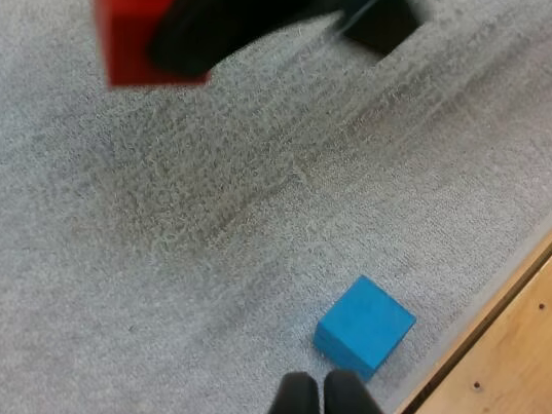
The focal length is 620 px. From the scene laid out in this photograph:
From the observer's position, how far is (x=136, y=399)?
14.08 inches

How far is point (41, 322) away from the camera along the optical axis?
37.7cm

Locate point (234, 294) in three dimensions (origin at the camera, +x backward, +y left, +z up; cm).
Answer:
(-38.8, 2.6, -5.4)

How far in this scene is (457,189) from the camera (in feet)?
1.403

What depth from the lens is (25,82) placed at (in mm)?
458

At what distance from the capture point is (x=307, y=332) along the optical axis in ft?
1.240

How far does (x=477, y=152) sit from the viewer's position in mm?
442

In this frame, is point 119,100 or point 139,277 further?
point 119,100

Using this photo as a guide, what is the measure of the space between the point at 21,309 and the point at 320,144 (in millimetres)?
221

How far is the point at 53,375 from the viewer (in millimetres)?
362

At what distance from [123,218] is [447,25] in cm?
29.1

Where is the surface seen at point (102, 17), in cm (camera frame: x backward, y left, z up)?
(-22.6, 6.1, 6.6)

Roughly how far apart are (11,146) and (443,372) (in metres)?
0.318

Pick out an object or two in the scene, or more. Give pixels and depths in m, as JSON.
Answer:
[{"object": "blue cube", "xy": [365, 324], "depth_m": 0.336}, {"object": "red cube", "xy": [133, 28], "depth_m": 0.218}]

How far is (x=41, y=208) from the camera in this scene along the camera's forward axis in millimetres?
412

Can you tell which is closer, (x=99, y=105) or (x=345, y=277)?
(x=345, y=277)

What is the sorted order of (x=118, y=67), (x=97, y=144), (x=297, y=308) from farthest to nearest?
(x=97, y=144) → (x=297, y=308) → (x=118, y=67)

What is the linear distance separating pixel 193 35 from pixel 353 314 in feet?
0.609
